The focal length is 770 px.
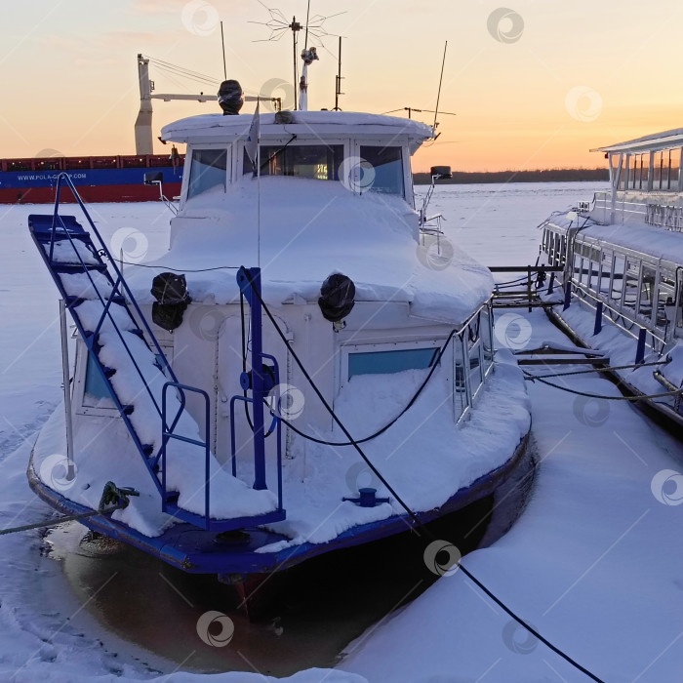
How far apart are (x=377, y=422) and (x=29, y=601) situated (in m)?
3.30

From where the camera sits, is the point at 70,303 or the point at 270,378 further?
the point at 70,303

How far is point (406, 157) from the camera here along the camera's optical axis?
375 inches

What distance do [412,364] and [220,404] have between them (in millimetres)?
1732

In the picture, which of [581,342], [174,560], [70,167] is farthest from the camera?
[70,167]

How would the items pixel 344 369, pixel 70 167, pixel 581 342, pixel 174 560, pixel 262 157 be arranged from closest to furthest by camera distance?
1. pixel 174 560
2. pixel 344 369
3. pixel 262 157
4. pixel 581 342
5. pixel 70 167

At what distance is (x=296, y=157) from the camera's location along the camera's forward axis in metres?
8.73

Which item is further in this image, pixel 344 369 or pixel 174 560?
pixel 344 369

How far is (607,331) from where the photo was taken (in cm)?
1557

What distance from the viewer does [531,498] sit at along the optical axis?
8336 millimetres

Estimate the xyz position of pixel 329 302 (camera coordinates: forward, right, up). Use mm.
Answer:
(6141, -97, 308)

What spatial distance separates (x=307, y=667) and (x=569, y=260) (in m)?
16.2

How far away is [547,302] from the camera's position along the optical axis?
1956cm

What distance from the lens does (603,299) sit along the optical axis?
15859 mm

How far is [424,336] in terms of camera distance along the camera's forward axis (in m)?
6.89

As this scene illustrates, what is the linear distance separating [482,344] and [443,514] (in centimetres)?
339

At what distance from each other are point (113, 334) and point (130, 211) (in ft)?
167

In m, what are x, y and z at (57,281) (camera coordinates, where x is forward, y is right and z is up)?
(6.70, -2.48, 0.52)

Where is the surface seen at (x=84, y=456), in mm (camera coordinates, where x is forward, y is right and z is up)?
(6727, -2249, -1003)

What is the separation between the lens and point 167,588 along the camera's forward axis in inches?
269

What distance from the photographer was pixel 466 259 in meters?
10.1

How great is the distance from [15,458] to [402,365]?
17.7 ft

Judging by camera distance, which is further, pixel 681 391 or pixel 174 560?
pixel 681 391
